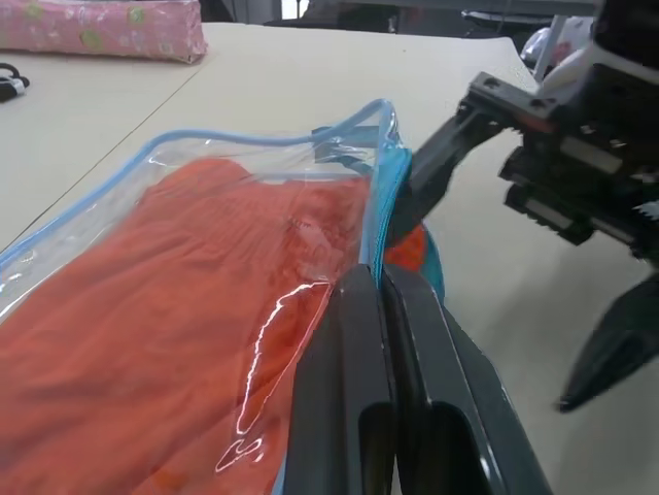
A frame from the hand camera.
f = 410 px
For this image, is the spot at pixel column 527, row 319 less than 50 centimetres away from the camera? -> Yes
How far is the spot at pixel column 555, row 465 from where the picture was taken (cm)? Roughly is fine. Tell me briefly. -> Close to 15 centimetres.
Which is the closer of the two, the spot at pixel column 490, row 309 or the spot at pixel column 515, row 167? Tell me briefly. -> The spot at pixel column 515, row 167 sits closer.
